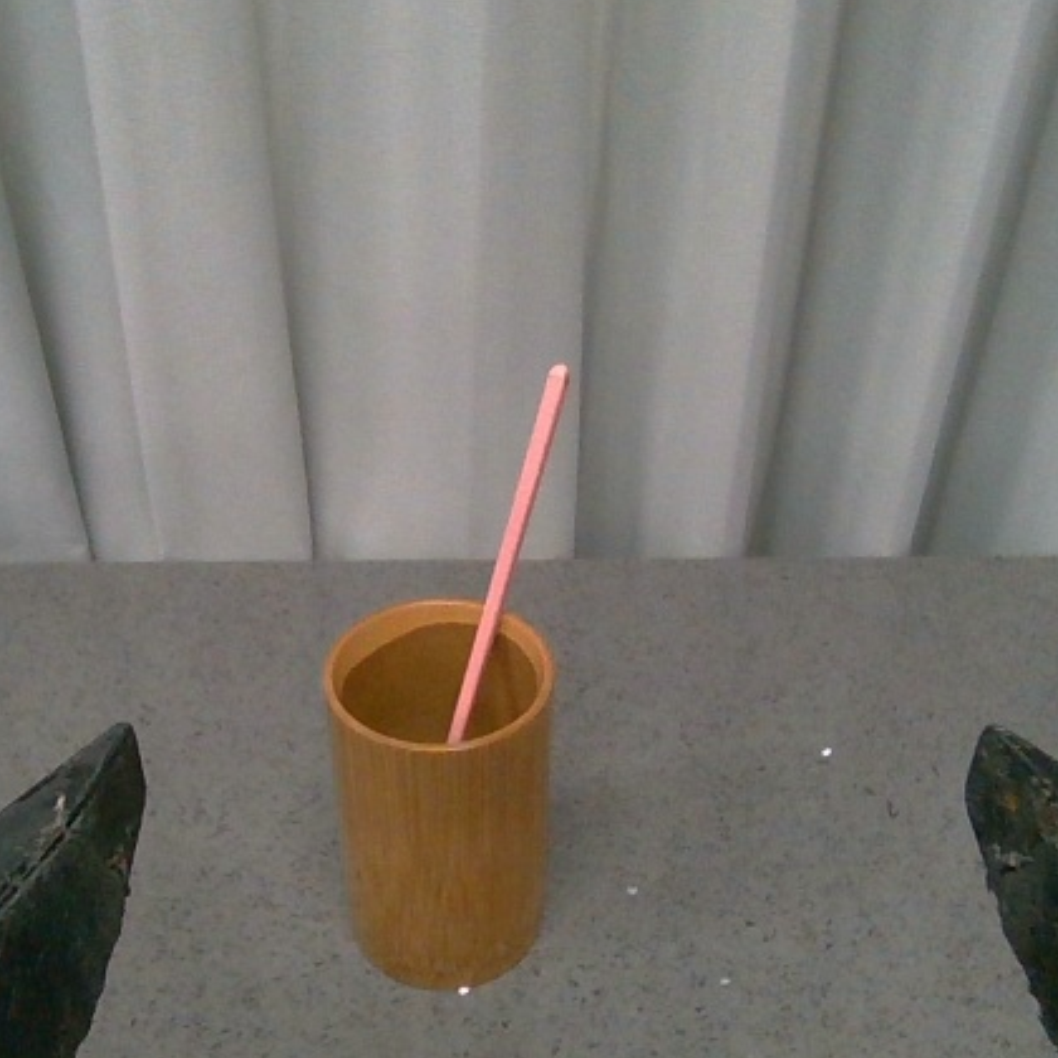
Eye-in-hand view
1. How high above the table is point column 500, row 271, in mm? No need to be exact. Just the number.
187
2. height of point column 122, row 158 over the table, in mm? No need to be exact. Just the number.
252
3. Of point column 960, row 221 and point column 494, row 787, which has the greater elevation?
point column 960, row 221
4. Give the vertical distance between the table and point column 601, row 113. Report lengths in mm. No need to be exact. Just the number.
263
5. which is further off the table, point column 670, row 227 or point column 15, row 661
point column 670, row 227
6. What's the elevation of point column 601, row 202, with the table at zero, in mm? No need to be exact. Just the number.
215
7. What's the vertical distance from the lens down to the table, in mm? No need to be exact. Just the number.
352
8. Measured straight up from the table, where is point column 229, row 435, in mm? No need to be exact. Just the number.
92
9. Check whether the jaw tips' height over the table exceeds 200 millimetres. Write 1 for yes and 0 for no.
1
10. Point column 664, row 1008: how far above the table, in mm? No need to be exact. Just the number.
0
